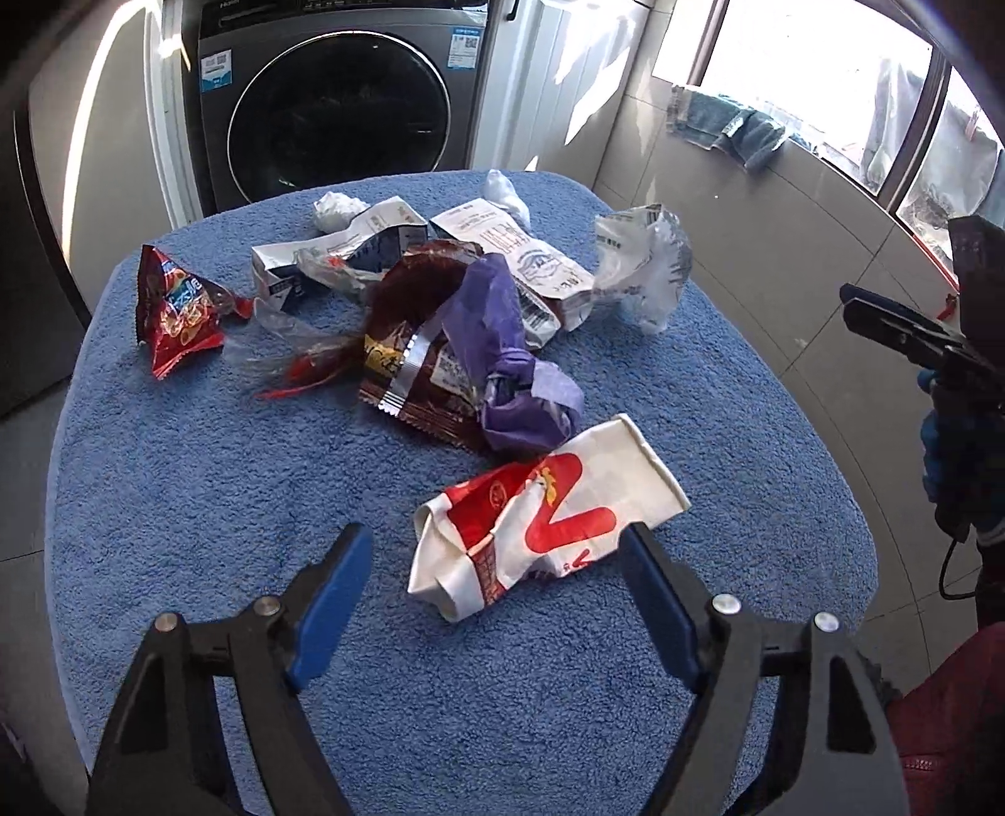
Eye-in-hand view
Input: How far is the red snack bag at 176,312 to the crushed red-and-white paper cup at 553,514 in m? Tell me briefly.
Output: Approximately 0.245 m.
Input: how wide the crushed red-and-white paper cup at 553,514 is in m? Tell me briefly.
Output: Looks like 0.056 m.
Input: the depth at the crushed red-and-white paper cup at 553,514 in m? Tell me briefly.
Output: Its depth is about 0.166 m.
